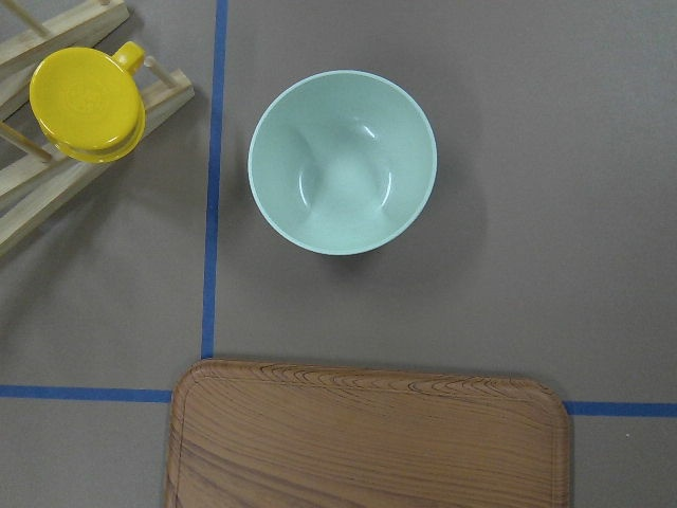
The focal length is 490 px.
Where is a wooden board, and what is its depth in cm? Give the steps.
Pixel: (267, 434)
Edges: (170, 433), (568, 433)
Size in pixels = 568 - 170 = 398 px
Real size ≈ 30.1 cm
Distance from the camera = focal length * real size / size in pixels = 490 * 30.1 / 398 = 37.1 cm
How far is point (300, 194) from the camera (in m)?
0.40
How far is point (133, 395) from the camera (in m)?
0.40
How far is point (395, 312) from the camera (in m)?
0.39
